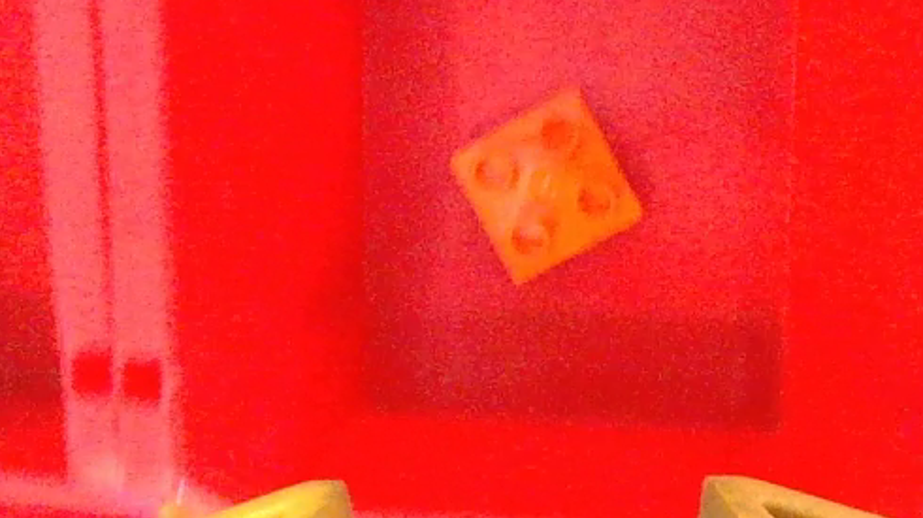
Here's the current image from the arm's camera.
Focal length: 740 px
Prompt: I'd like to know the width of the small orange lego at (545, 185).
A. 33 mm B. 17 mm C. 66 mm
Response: A.

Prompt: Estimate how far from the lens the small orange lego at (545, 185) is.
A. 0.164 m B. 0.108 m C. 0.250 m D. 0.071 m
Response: A.

